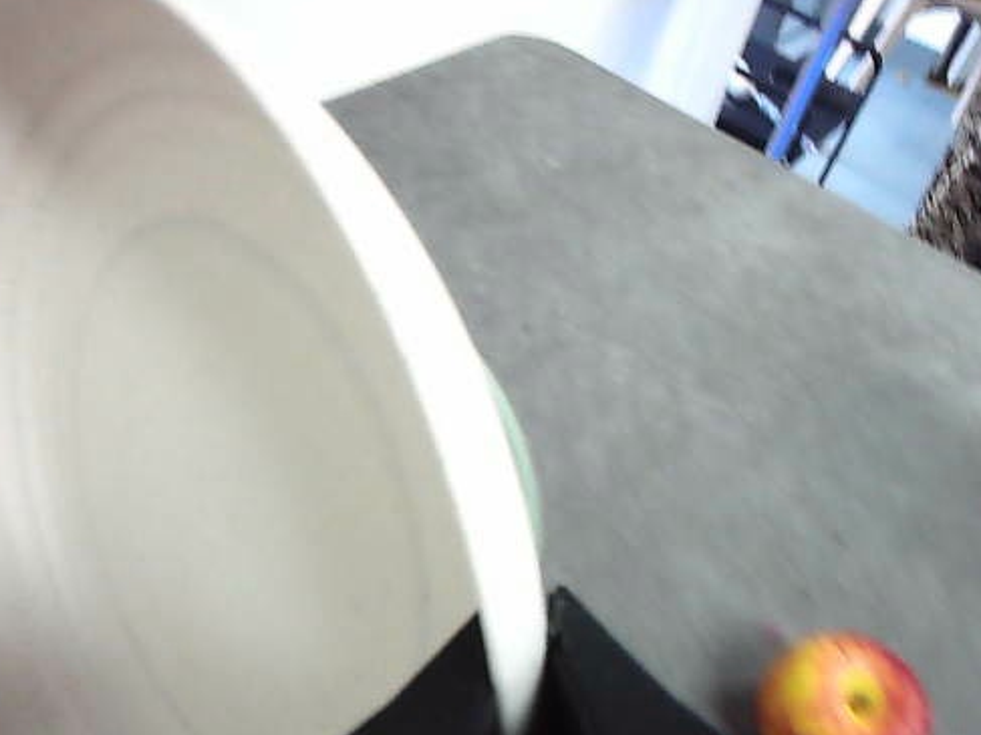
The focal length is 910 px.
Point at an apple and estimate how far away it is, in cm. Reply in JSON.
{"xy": [845, 709], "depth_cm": 40.1}
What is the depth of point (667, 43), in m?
1.21
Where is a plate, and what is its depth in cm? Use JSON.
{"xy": [214, 484], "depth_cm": 19.2}
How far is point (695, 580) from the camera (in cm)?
51.4
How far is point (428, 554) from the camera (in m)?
0.15
